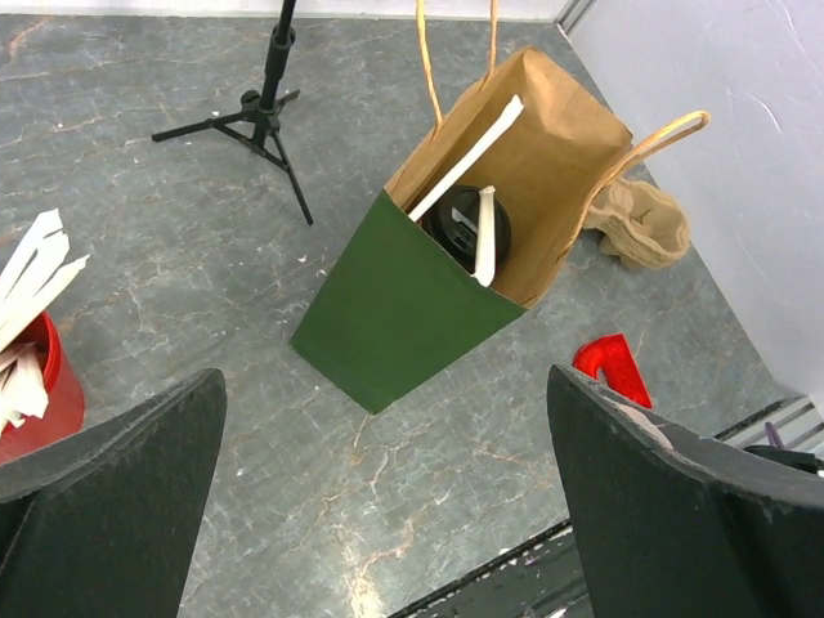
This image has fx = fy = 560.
Distance from the claw tips to the white stick at x=513, y=110 is estimated at 37.0cm.
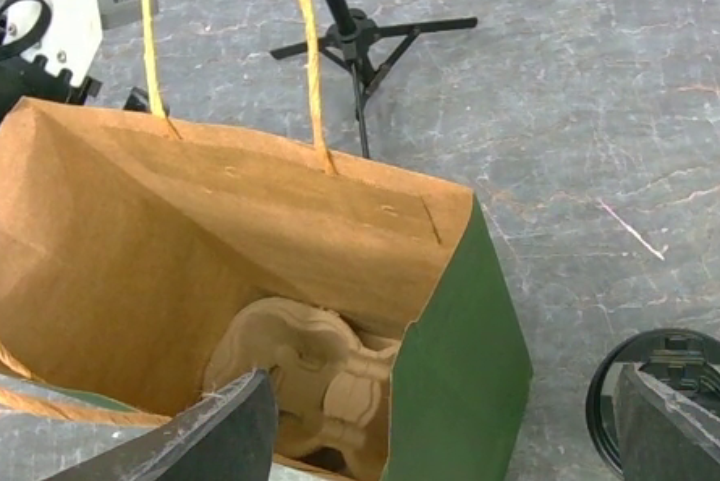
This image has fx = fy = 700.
Distance from the claw tips to the paper bag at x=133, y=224 is estimated at 28.9cm.
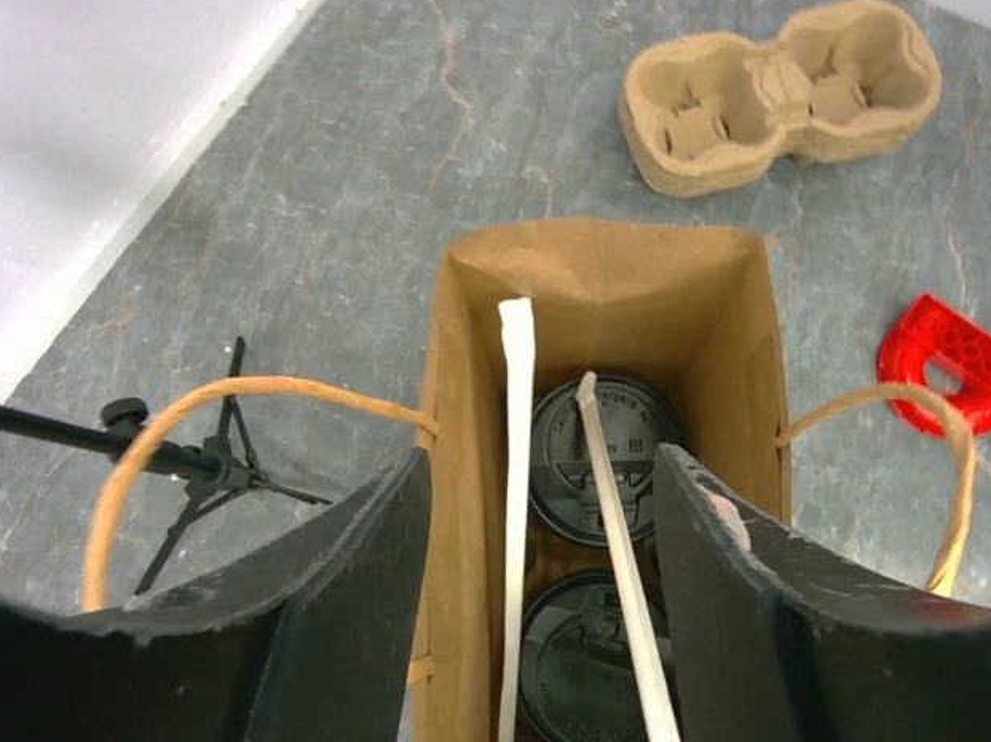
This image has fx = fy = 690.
Distance from the claw tips to the white stick at x=516, y=308 is estimated at 12.7cm.
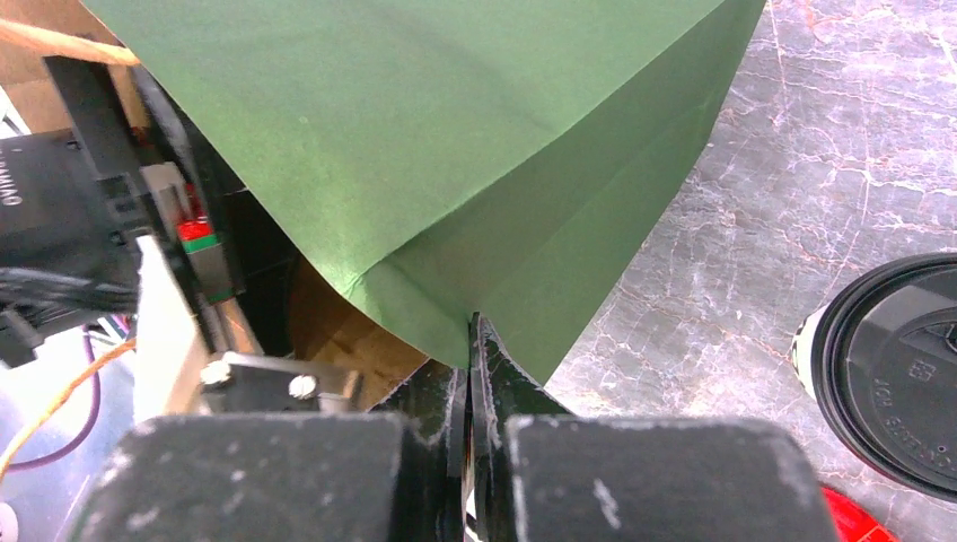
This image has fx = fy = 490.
Distance from the claw tips to the black lid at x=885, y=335 is estimated at 15.1cm.
